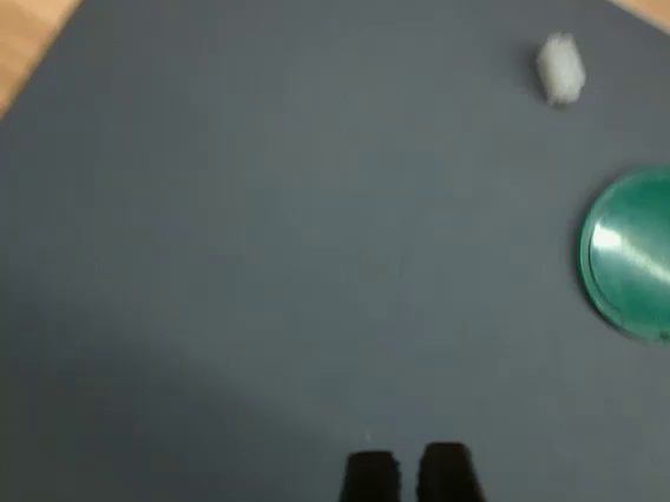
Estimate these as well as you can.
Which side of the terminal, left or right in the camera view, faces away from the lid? left
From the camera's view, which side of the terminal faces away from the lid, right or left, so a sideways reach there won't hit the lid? left
